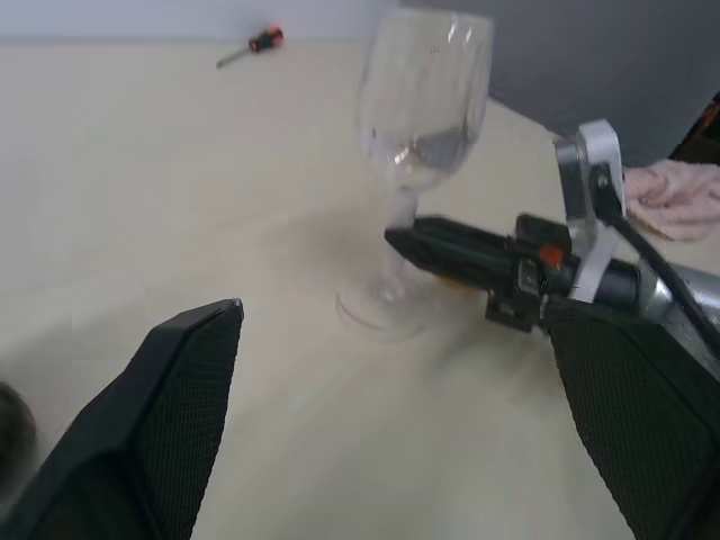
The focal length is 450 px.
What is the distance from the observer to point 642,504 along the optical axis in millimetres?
69

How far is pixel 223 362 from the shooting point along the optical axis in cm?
8.9

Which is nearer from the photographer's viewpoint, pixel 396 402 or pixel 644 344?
pixel 644 344

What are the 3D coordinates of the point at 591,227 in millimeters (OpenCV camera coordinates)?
(122, -24, 233)

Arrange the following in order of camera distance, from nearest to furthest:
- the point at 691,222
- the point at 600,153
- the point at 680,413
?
the point at 680,413, the point at 600,153, the point at 691,222

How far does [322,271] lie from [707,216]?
1.586 ft

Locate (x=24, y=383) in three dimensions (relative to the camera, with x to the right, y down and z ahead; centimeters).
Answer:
(-16.0, 5.3, 20.9)

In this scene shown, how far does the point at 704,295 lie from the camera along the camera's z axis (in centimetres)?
22.8

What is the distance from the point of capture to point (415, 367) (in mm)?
271

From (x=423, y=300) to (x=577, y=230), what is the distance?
112 mm

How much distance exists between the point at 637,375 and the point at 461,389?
20.4 cm

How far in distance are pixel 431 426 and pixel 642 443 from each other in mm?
185

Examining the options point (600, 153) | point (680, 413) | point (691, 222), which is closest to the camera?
point (680, 413)

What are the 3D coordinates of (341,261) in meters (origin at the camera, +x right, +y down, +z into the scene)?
(-0.013, -0.008, 0.325)

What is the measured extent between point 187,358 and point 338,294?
23.0 centimetres

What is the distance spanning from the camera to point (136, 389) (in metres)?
0.063

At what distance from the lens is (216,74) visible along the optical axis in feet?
1.705

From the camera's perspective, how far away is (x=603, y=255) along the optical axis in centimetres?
22.8

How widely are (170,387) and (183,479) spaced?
0.051ft

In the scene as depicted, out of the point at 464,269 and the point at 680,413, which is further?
the point at 464,269

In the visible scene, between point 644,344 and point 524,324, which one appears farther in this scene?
point 524,324

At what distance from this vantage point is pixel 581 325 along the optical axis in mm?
88

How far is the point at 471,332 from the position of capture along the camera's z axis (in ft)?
0.994
